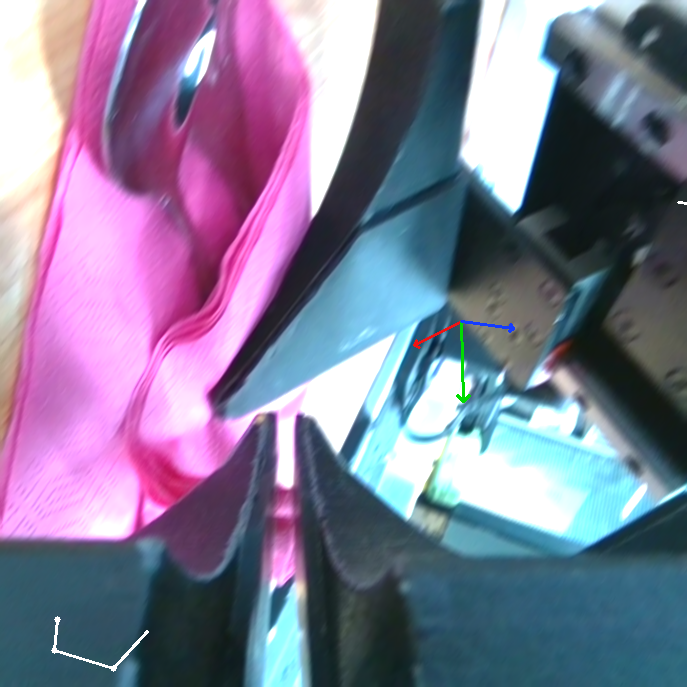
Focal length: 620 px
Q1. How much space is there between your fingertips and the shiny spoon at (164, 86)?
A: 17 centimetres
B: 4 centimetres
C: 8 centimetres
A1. C

